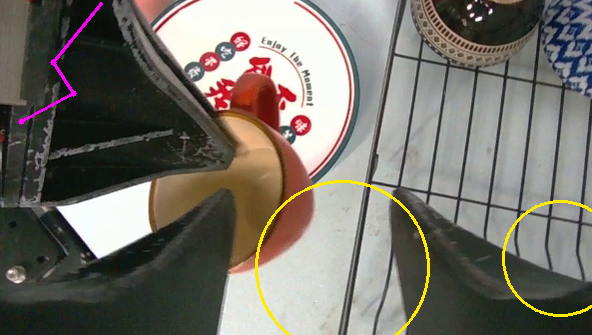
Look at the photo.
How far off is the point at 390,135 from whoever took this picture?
0.388 m

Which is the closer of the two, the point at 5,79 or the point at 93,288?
the point at 93,288

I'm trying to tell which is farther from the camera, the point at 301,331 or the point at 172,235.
the point at 301,331

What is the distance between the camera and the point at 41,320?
0.048 m

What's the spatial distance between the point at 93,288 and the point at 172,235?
0.033 m

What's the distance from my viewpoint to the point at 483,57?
0.352 m

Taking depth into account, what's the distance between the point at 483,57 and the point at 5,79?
0.346 m

